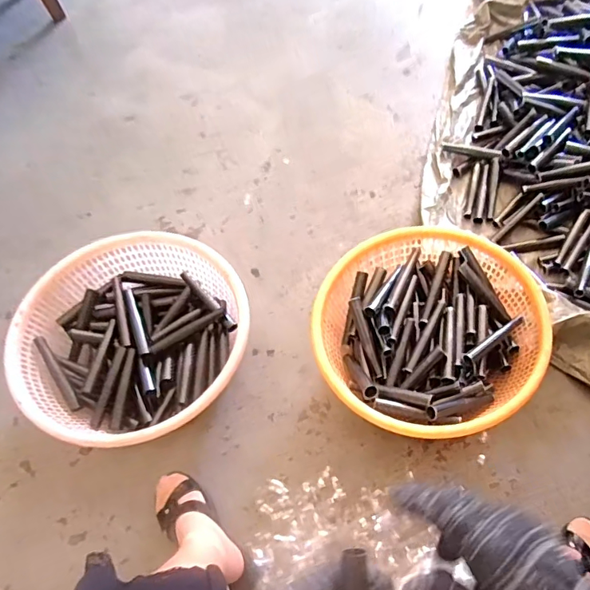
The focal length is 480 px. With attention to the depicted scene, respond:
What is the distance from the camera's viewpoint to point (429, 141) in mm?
1179

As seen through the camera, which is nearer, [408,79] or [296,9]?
[408,79]

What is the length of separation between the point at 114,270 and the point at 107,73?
65.9 centimetres

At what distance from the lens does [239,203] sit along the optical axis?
1181 millimetres

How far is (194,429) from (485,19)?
127.0cm

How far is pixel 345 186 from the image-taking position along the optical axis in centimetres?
116.5

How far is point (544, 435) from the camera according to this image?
76.6 cm

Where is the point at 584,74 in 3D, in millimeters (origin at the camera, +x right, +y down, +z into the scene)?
(668, -495, 1103)

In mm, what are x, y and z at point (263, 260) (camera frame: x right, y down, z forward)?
(-59, -61, 1085)

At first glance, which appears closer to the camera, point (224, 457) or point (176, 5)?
point (224, 457)

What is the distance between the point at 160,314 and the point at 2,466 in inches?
15.16

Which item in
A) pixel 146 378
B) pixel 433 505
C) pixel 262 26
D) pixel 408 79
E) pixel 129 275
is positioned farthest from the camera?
pixel 262 26

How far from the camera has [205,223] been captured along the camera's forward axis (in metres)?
1.155

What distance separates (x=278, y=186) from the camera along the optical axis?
1.195m

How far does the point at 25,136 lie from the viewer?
131.7 cm

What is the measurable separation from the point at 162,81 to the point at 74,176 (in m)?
0.342

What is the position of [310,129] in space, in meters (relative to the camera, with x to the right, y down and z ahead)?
(0.052, -0.386, 1.271)

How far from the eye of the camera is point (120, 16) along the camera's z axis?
62.21 inches

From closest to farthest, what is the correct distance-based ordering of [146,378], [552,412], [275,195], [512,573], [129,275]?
[512,573], [552,412], [146,378], [129,275], [275,195]

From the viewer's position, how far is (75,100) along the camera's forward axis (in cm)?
138.6

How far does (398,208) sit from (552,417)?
0.563 m

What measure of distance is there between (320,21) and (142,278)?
2.963 ft

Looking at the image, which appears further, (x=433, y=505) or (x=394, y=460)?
(x=394, y=460)
